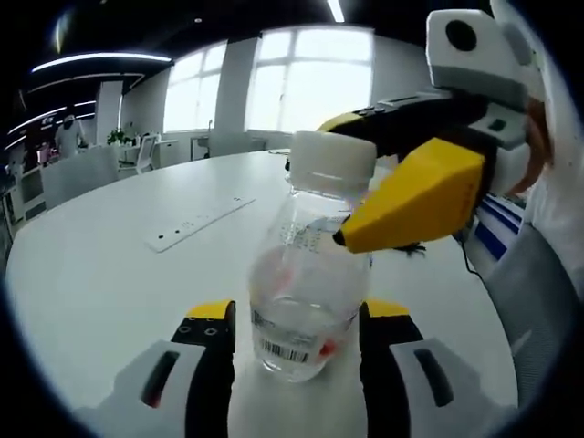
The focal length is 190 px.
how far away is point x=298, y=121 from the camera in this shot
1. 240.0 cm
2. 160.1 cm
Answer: 1
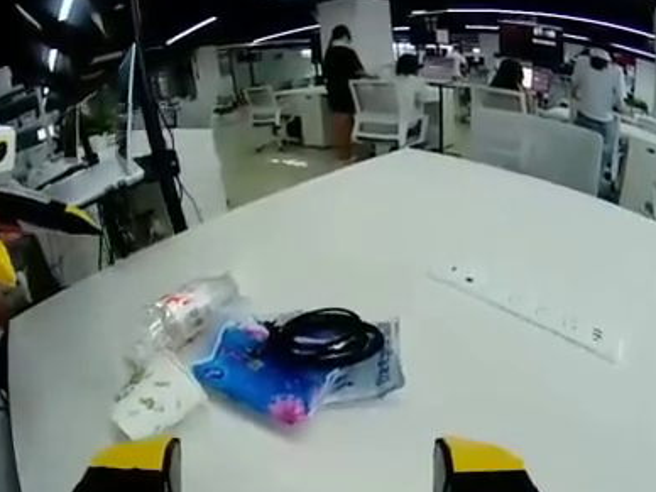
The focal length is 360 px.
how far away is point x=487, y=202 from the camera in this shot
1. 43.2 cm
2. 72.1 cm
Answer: 2
